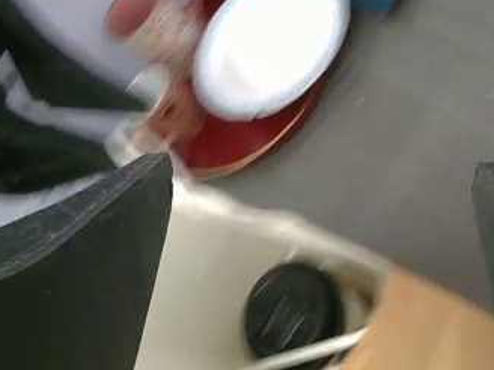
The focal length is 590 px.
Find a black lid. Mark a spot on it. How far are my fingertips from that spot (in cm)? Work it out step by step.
Where the fingertips would meet: pixel (319, 177), depth ≈ 14.9 cm
Black lid: pixel (292, 309), depth ≈ 44.2 cm
Ahead = object depth − fingertip depth = 44.2 − 14.9 = 29.3 cm
Right of the fingertips ≈ -2.6 cm
Down from the fingertips ≈ 13.4 cm
Total distance = √(ahead² + right² + down²) = √(29.3² + (-2.6)² + 13.4²) = 32.3 cm
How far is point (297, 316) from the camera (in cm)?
43.8
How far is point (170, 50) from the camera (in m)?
0.741
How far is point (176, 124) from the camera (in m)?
0.711
